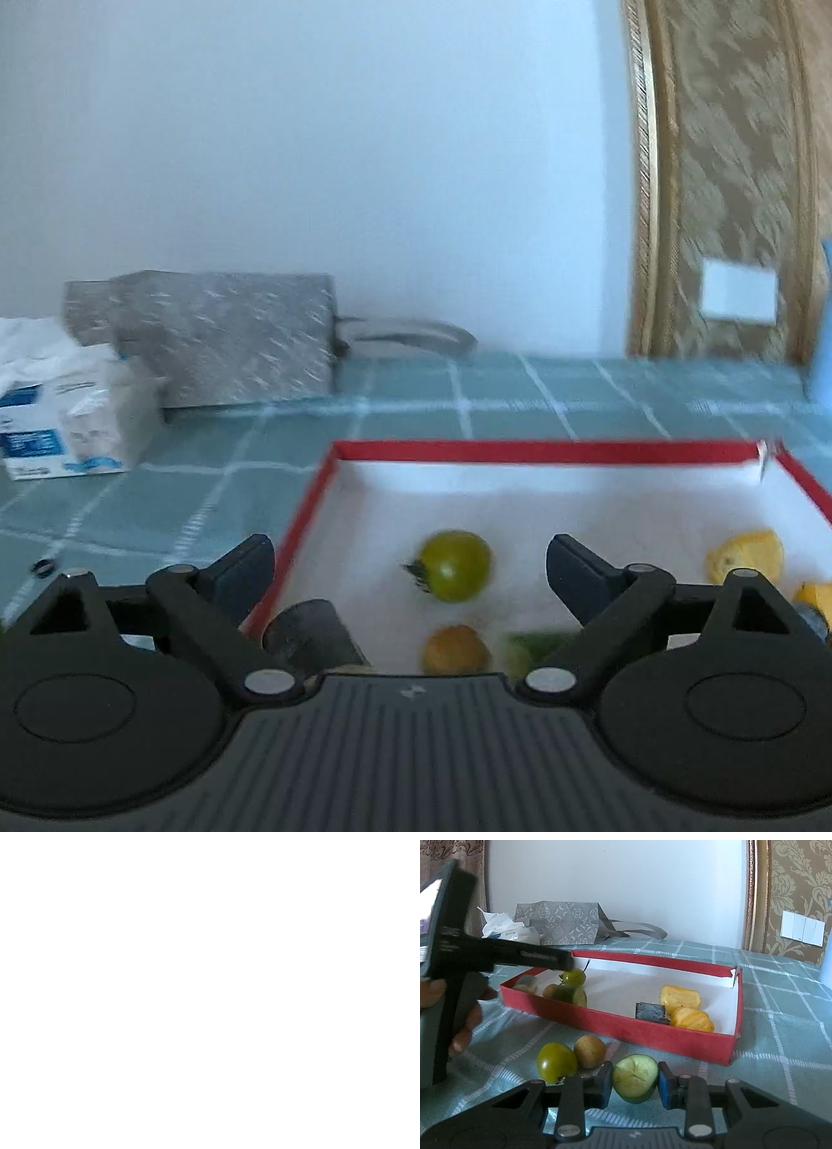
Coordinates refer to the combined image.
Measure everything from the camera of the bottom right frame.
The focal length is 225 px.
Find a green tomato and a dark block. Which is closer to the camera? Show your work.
Green tomato: at (555, 1061), depth ≈ 17.2 cm
Dark block: at (651, 1010), depth ≈ 22.2 cm
Comparison: 17.2 < 22.2
Answer: green tomato
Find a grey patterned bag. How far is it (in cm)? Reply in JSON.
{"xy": [559, 921], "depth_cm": 57.8}
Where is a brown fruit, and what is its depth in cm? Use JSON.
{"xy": [590, 1050], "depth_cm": 19.3}
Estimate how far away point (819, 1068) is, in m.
0.18
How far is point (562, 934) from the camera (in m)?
0.58
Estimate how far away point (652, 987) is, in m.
0.34
